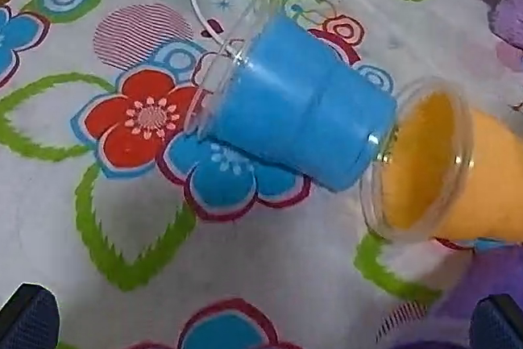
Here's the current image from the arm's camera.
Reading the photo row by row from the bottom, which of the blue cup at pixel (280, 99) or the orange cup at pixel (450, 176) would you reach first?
the orange cup

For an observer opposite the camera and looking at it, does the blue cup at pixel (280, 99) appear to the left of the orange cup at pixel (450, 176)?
no

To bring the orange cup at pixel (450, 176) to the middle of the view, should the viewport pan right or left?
right

